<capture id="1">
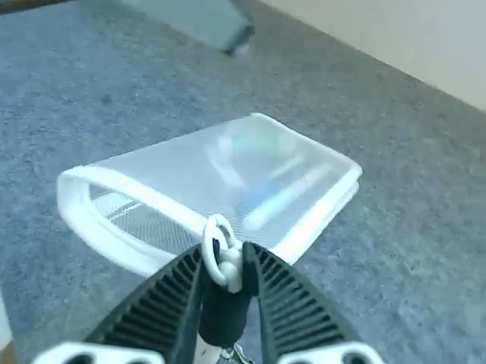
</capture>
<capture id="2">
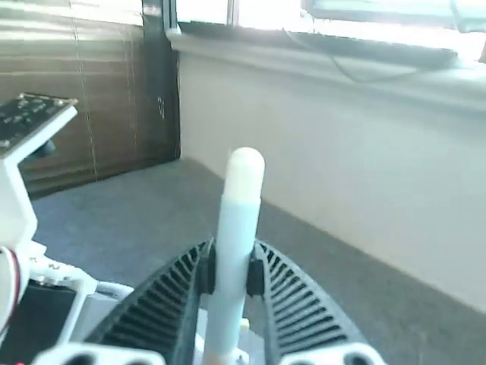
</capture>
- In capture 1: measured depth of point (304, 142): 333 millimeters
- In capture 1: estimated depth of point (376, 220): 284 millimeters
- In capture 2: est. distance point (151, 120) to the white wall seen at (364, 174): 472 millimeters
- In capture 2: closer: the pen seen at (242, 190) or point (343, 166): the pen seen at (242, 190)
